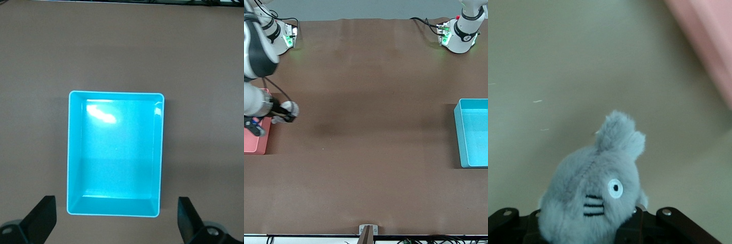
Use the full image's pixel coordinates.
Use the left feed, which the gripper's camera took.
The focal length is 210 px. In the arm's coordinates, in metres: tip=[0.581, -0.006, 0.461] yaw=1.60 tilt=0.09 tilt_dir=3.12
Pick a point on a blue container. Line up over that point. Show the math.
Blue container: at (75, 155)
Where the gripper would land: (126, 150)
Offset right in the picture ≈ -0.141 m
Offset up in the picture ≈ -0.005 m
Picture right, in the arm's axes = (cos(yaw), sin(yaw)) = (cos(1.60), sin(1.60)) = (-0.029, 1.000)
Picture up, in the arm's axes = (-sin(yaw), cos(yaw)) = (-1.000, -0.029)
Move = offset right × picture right + offset up × picture up = -0.141 × (-0.029, 1.000) + (-0.005) × (-1.000, -0.029) = (0.009, -0.141) m
Goal = tip + move = (0.581, -0.006) + (0.009, -0.141) = (0.590, -0.147) m
Length of the move = √(0.009² + (-0.141)²) = 0.141 m
Lined up already (within 0.02 m)? 0.141 ≥ 0.02, so no
